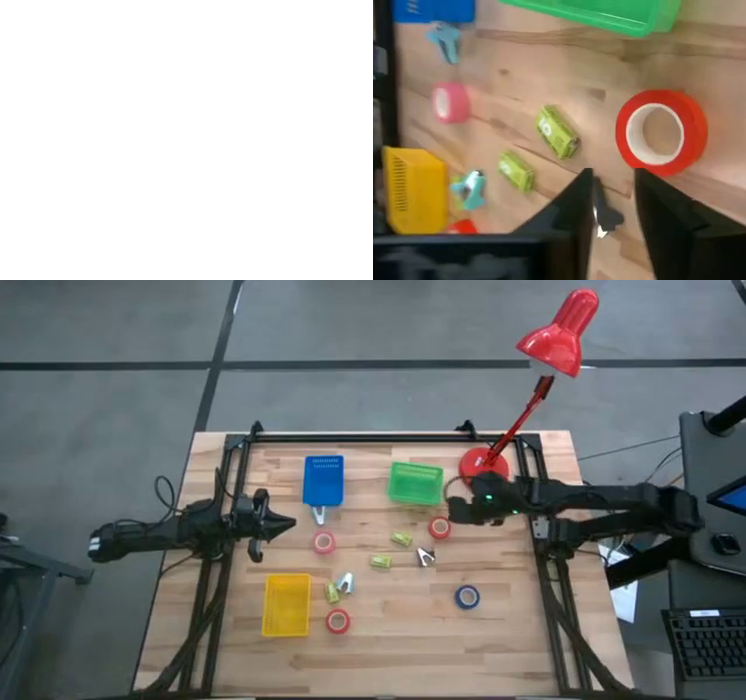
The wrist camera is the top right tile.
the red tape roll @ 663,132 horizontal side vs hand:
Right
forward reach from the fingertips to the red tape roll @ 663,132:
0.09 m
